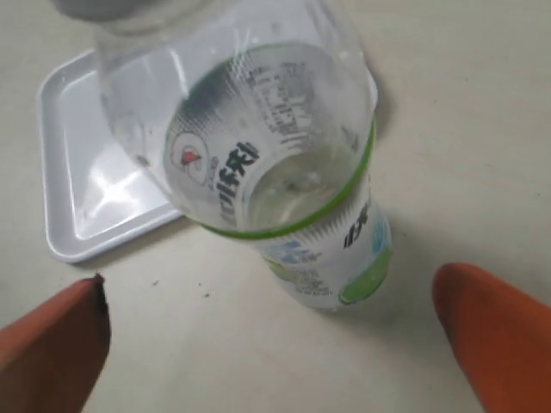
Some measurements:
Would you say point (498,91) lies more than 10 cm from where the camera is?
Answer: Yes.
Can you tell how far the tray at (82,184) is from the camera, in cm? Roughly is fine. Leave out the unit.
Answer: 35
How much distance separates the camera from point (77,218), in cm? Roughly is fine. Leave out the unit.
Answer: 33
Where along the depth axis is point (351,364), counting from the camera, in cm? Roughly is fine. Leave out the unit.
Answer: 23
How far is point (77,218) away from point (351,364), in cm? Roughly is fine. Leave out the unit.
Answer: 23
